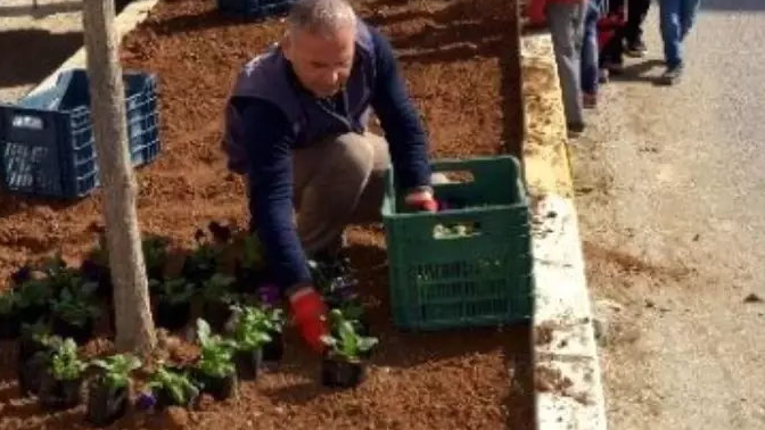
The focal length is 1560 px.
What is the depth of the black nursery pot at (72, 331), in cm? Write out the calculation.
Endpoints: (50, 322), (94, 324)
Real span ≈ 13.5 cm
Span in the image = sqrt((94 - 50)^2 + (324 - 322)^2) = 44 px
Depth = focal length * real span / span in the image = 1560 * 13.5 / 44 = 478.6 cm
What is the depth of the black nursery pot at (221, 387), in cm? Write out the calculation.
Endpoints: (199, 379), (238, 379)
Real span ≈ 10.9 cm
Span in the image = 238 - 199 = 39 px
Depth = focal length * real span / span in the image = 1560 * 10.9 / 39 = 436.0 cm
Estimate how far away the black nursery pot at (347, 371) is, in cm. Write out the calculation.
Endpoints: (320, 371), (366, 371)
Real span ≈ 12.9 cm
Span in the image = 366 - 320 = 46 px
Depth = focal length * real span / span in the image = 1560 * 12.9 / 46 = 437.5 cm
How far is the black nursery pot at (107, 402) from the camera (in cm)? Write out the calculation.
Endpoints: (85, 404), (129, 404)
Real span ≈ 11.9 cm
Span in the image = 129 - 85 = 44 px
Depth = focal length * real span / span in the image = 1560 * 11.9 / 44 = 421.9 cm
